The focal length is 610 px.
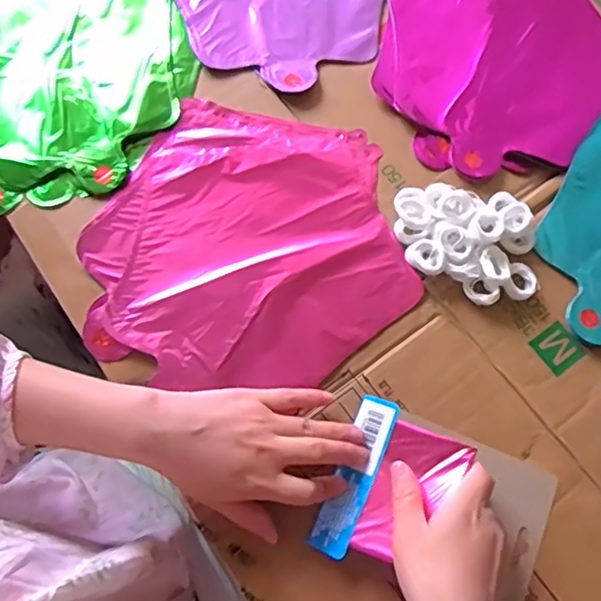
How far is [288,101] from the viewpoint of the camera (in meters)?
0.541

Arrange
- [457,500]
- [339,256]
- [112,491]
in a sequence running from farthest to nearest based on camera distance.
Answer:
1. [112,491]
2. [339,256]
3. [457,500]

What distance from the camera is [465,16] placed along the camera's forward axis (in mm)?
579

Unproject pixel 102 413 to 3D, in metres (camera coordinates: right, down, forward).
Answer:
(-0.129, 0.074, 0.395)

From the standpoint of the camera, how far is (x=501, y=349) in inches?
18.70

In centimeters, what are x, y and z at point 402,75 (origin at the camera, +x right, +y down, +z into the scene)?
(9.2, -20.4, 54.9)

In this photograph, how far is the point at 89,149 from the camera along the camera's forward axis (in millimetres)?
514

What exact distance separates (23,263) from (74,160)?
1.567ft

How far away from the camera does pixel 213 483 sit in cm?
40.1

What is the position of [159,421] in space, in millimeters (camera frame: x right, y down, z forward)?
(-93, 80, 400)

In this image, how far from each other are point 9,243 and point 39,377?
64.0cm

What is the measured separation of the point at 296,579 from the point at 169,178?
32.9cm

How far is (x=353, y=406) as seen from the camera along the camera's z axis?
0.461 metres

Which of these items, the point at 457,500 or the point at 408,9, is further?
the point at 408,9

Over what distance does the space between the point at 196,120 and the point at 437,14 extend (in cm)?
25.4

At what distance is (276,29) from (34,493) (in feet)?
1.550

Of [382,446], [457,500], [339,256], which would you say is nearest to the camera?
[457,500]

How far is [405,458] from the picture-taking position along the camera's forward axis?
429 millimetres

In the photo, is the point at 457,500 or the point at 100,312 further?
the point at 100,312

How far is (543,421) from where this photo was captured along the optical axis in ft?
1.499

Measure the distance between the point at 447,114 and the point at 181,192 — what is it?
0.798ft

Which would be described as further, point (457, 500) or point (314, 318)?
point (314, 318)

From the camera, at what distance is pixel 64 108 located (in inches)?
20.75
